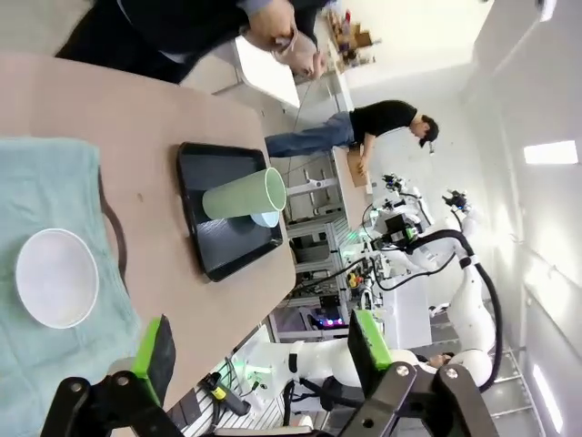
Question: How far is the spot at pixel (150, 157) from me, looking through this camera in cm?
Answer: Approx. 55.9 centimeters.

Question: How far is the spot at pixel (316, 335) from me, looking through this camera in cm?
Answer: Approx. 253.1 centimeters.

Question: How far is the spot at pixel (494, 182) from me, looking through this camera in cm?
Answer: Approx. 400.4 centimeters.

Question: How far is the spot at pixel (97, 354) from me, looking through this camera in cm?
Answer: Approx. 36.9 centimeters.

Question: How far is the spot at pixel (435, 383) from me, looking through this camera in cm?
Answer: Approx. 9.2 centimeters.

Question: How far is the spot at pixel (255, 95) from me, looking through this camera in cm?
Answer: Approx. 327.8 centimeters.

